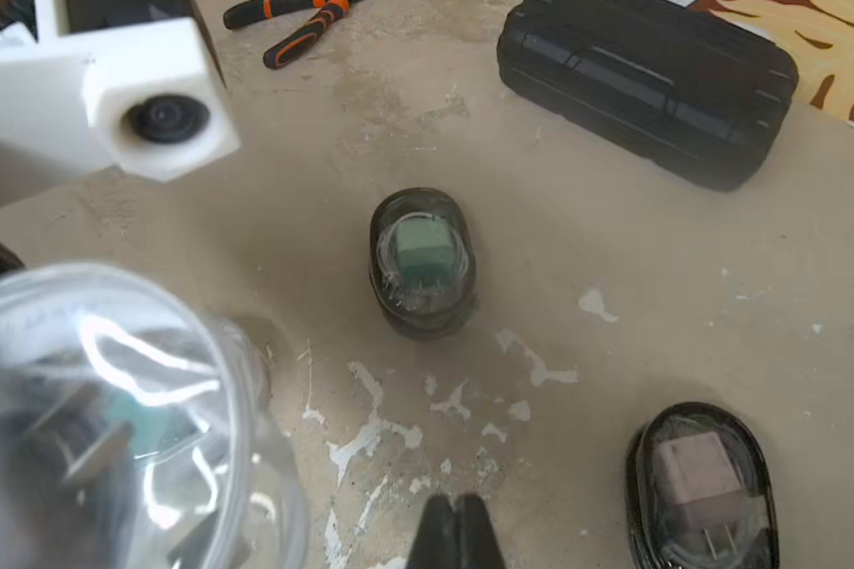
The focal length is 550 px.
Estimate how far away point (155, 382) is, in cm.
10.1
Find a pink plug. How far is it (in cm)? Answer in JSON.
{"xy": [699, 508], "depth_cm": 31.0}
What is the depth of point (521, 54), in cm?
49.5
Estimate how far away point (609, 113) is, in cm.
47.5
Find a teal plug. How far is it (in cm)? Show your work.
Location: (420, 262)
Edge pixels: (425, 215), (425, 289)
Size in pixels = 289 - 215 = 74 px
Physical size ~ 5.5 cm
Depth = focal length * physical size / size in pixels = 550 * 5.5 / 74 = 40.9 cm
